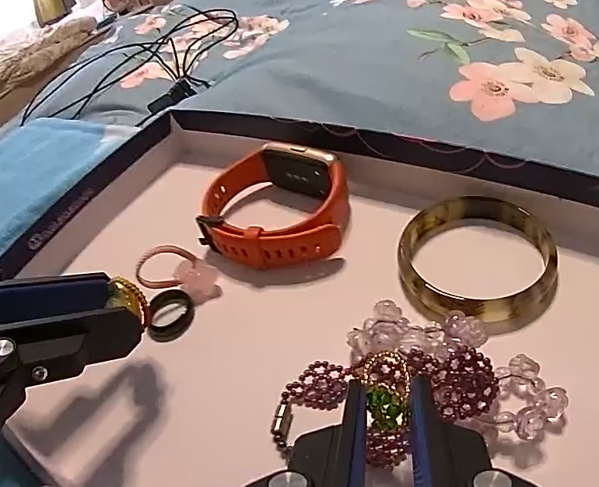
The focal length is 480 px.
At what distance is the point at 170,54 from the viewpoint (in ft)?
2.63

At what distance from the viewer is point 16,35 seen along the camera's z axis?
6.395 ft

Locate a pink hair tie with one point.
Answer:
(165, 264)

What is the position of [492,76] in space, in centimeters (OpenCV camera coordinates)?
(17.0, -15.6, 39.3)

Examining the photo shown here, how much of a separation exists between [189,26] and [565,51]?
749 mm

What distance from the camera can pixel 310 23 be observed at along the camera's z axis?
58.9 cm

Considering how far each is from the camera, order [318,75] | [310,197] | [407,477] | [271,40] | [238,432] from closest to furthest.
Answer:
[407,477]
[238,432]
[310,197]
[318,75]
[271,40]

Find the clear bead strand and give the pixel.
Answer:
(527, 411)

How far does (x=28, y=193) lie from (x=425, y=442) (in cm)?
33.3

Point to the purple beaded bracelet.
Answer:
(460, 373)

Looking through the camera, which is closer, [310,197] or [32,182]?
[310,197]

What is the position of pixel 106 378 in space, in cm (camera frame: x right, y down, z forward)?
(-8.0, 5.2, 17.7)

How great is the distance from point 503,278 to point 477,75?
29.8 centimetres

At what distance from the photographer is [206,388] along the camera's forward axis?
0.16 metres

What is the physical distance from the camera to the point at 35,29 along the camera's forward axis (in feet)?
6.43

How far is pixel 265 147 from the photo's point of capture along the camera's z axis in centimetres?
22.7

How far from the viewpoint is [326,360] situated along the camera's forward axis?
0.16 m

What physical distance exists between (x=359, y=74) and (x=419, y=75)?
0.192 ft

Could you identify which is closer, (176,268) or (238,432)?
(238,432)

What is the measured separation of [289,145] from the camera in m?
0.22
